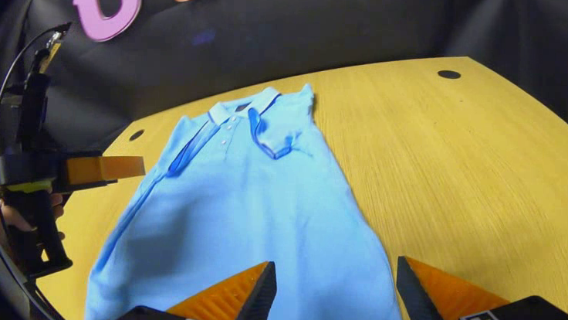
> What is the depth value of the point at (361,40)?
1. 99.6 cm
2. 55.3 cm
2. 55.3 cm
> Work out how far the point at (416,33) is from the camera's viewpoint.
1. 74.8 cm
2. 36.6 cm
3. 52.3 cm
3. 52.3 cm
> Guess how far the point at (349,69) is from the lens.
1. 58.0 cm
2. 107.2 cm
1. 58.0 cm
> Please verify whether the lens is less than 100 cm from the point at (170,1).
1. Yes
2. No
1. Yes
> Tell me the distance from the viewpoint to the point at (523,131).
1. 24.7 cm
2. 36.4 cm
1. 24.7 cm
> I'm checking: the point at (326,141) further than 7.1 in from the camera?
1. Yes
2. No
1. Yes
